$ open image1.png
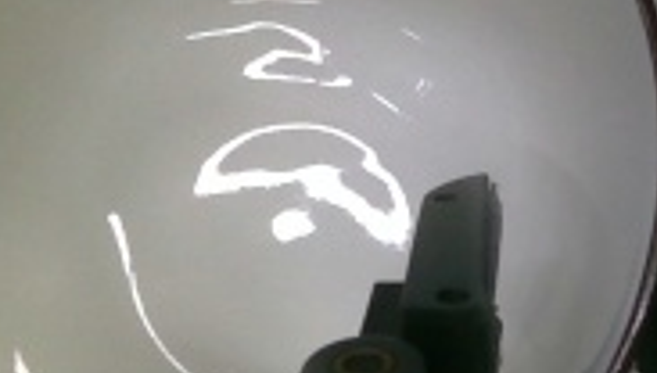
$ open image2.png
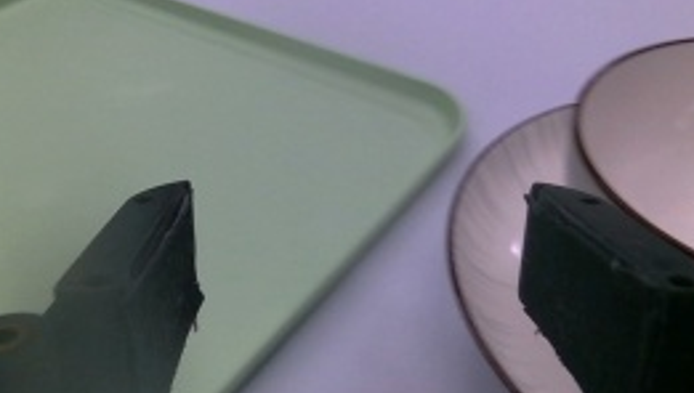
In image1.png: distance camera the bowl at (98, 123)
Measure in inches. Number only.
6.2
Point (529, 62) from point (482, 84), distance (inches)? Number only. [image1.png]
0.7
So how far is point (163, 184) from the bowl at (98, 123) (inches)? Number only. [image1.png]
0.6
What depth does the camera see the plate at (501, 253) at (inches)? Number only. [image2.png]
7.9
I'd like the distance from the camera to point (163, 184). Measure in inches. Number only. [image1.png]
6.4
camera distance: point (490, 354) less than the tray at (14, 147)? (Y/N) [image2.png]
Y
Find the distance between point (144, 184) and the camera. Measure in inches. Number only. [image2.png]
10.6
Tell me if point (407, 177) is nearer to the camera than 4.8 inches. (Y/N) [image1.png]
N
